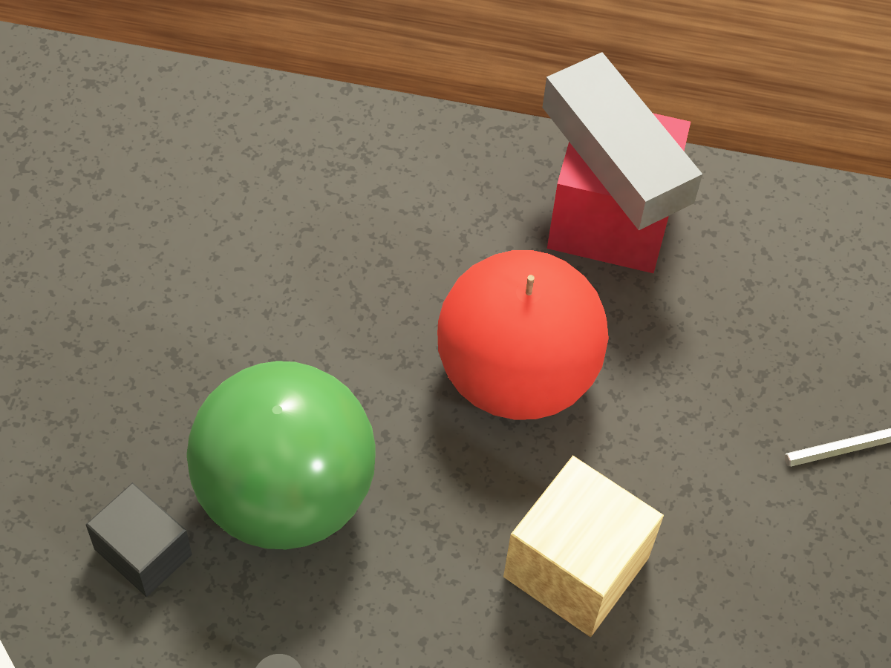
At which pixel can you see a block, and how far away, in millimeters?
(621, 140), 648 millimeters

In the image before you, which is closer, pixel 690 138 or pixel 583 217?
pixel 583 217

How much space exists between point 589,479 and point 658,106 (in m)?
0.406

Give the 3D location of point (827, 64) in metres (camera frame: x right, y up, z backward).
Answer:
(0.207, 0.146, -0.899)

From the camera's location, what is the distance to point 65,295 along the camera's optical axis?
678 mm

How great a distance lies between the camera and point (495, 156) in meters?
0.724

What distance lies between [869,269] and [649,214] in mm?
116

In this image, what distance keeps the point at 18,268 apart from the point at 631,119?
257 millimetres

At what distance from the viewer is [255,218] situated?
2.302ft

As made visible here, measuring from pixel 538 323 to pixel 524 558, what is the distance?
8.6cm

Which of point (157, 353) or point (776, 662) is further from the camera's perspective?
point (157, 353)

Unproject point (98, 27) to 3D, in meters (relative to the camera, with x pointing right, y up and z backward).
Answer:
(-0.208, 0.183, -0.994)

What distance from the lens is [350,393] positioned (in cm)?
60.3

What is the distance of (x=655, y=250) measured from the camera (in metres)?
0.681

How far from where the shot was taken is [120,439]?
64.5 cm

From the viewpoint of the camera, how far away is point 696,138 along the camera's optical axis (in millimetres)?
973

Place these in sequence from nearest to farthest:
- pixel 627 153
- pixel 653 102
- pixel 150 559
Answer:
pixel 150 559 < pixel 627 153 < pixel 653 102

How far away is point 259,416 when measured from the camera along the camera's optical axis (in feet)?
1.890

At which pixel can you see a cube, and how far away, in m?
[581, 545], 0.586 m
